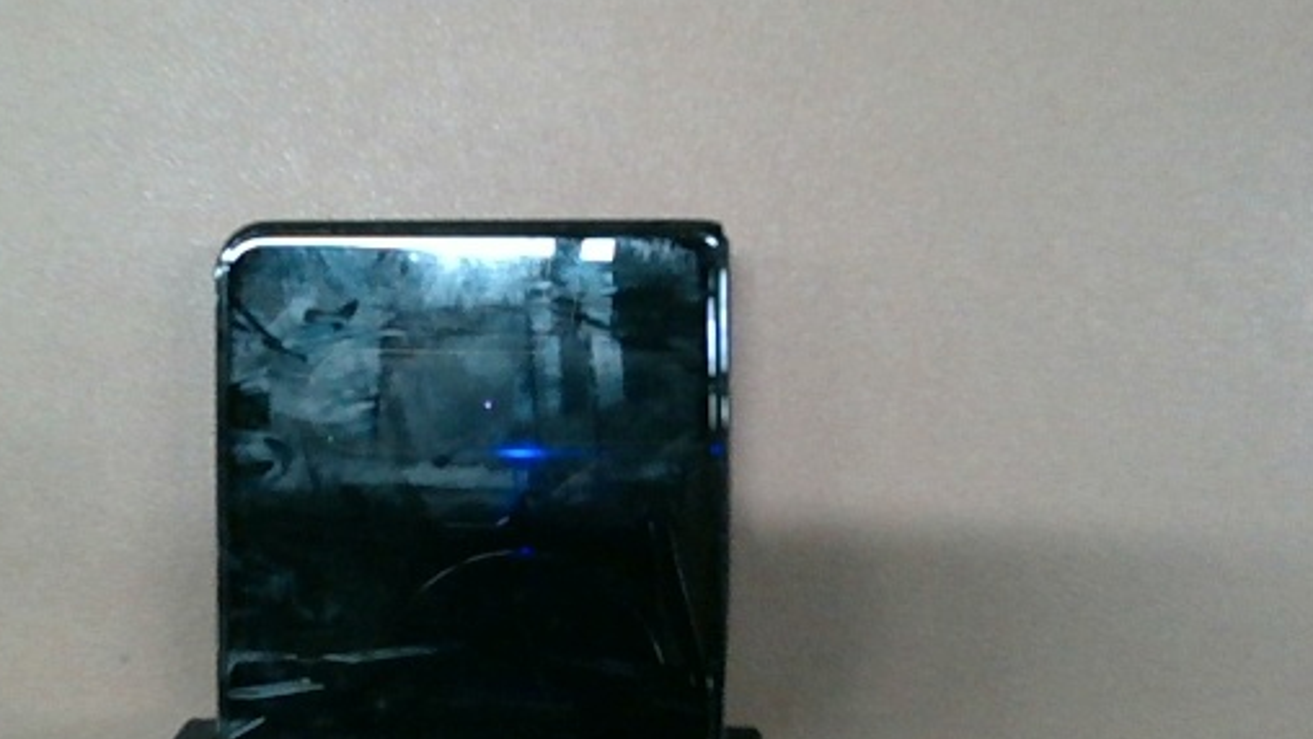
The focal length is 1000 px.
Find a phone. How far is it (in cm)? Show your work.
Position in the image: (474, 417)
Edge pixels: (220, 620), (724, 620)
Size in the image = 724 - 220 = 504 px
Actual size ~ 7.0 cm
Distance = focal length * actual size / size in the image = 1000 * 7.0 / 504 = 13.9 cm
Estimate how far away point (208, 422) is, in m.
0.156
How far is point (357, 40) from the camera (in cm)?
15.4
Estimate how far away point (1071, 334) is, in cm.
15.1
